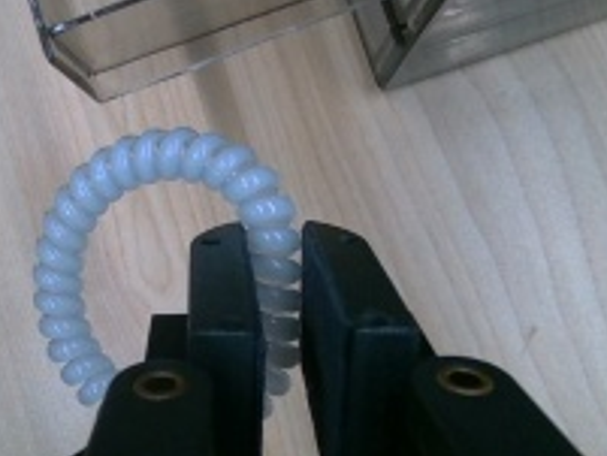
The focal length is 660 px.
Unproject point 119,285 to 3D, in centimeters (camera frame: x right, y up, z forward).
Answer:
(-5.9, -1.8, 20.5)

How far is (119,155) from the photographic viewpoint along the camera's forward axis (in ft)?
0.288

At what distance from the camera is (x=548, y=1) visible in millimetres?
176

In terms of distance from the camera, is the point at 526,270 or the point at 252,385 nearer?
the point at 252,385

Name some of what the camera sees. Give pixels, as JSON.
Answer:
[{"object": "pale blue spiral hair tie", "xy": [95, 249]}]

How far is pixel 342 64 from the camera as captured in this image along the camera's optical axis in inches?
8.47

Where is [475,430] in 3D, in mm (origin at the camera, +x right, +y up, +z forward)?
(16, -19, 64)

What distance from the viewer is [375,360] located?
74 millimetres

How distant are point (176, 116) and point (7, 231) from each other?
67mm

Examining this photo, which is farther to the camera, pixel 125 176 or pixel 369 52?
pixel 369 52

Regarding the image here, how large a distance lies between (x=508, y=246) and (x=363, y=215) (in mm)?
46

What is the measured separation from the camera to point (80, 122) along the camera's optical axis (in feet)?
0.681

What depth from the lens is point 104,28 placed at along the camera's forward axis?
0.118m

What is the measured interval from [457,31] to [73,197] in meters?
0.119

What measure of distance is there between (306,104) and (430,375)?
152mm

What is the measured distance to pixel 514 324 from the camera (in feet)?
0.702

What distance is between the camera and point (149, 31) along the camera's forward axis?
0.411 ft

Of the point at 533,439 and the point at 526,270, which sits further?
the point at 526,270
